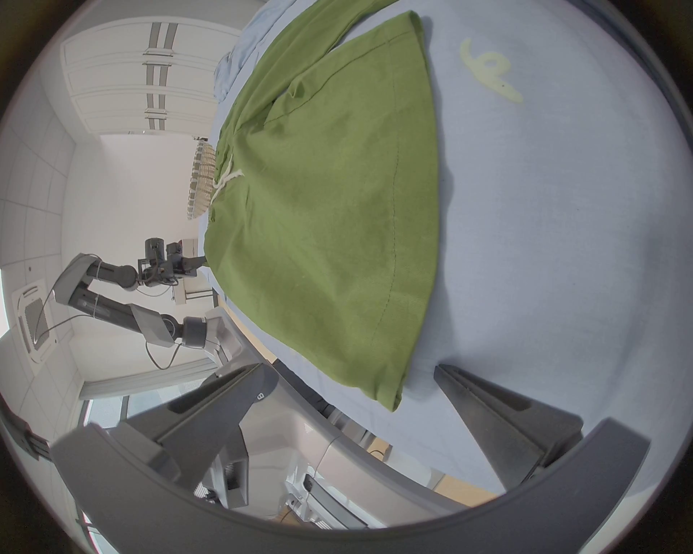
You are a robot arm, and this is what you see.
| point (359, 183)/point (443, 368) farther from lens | Point (359, 183). |
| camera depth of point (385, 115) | 8.3cm. |
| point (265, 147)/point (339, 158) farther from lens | Point (265, 147). |
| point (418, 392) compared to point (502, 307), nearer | Point (502, 307). |
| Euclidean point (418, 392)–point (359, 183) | 12.1cm. |
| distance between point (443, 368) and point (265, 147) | 23.7cm. |
